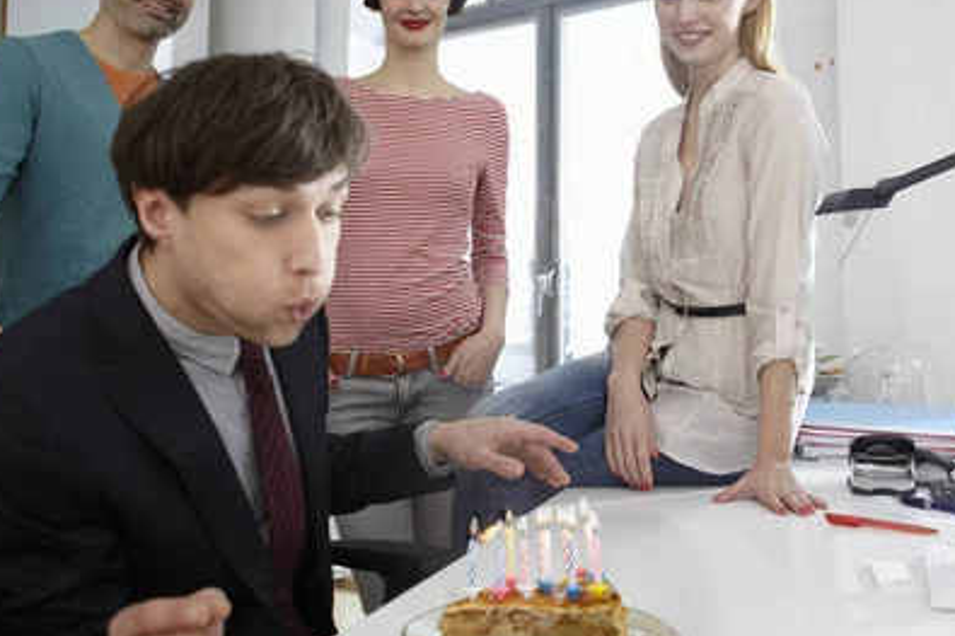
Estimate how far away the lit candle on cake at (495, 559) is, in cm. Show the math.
Opposite edges: (495, 523), (494, 588)
Actual span parallel to the image plane ~ 5.7 cm
Span in the image = sqrt((495 - 494)**2 + (588 - 523)**2) = 65 px
Focal length ~ 930 px
Depth = focal length * actual span / span in the image = 930 * 5.7 / 65 = 81.6 cm
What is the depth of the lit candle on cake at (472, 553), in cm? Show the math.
Opposite edges: (474, 517), (471, 588)
Actual span parallel to the image plane ~ 5.9 cm
Span in the image = sqrt((474 - 471)**2 + (588 - 517)**2) = 71 px
Depth = focal length * actual span / span in the image = 930 * 5.9 / 71 = 77.3 cm
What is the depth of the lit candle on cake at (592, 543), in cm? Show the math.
Opposite edges: (590, 512), (595, 582)
Actual span parallel to the image plane ~ 5.7 cm
Span in the image = sqrt((595 - 590)**2 + (582 - 512)**2) = 70 px
Depth = focal length * actual span / span in the image = 930 * 5.7 / 70 = 75.7 cm
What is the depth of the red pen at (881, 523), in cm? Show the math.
Opposite edges: (824, 517), (938, 532)
Actual span parallel to the image plane ~ 12.6 cm
Span in the image = sqrt((938 - 824)**2 + (532 - 517)**2) = 115 px
Depth = focal length * actual span / span in the image = 930 * 12.6 / 115 = 101.9 cm
